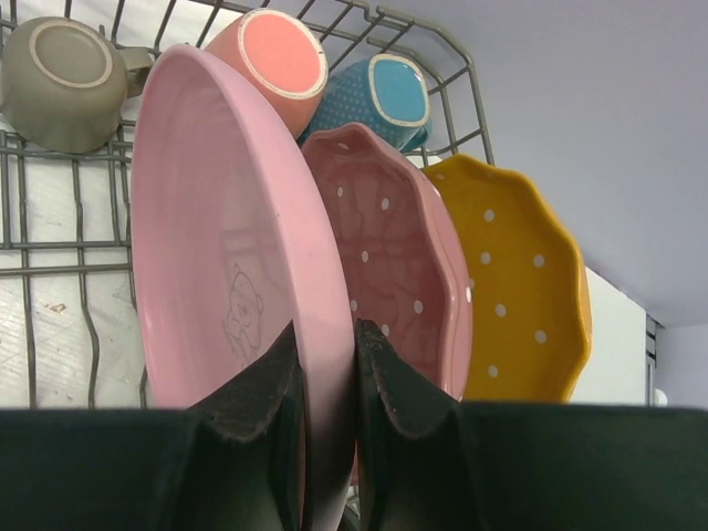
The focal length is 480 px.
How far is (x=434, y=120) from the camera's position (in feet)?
1.472

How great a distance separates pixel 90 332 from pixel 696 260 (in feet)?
2.021

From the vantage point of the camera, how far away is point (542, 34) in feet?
1.182

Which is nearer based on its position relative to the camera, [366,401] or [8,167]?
[366,401]

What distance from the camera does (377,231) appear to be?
25.2 centimetres

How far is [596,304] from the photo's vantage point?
0.607m

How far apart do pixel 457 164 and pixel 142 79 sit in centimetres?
20.7

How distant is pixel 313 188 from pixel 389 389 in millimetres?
55

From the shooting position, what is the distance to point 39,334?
272 mm

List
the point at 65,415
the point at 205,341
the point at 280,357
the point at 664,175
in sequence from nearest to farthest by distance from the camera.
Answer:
the point at 65,415
the point at 280,357
the point at 205,341
the point at 664,175

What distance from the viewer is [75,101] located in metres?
0.254

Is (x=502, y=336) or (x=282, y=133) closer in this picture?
(x=282, y=133)

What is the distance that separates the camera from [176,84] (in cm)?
18.4

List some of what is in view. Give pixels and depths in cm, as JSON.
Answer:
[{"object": "pink cup", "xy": [269, 61], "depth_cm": 26.4}, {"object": "scalloped pink plate", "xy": [396, 254], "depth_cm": 23.7}]

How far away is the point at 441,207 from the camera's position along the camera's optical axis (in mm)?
209

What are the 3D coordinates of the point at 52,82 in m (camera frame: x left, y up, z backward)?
(0.158, 0.096, -0.245)

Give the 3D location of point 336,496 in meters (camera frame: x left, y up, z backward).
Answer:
(0.004, -0.051, -0.107)

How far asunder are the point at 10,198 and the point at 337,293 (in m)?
0.264
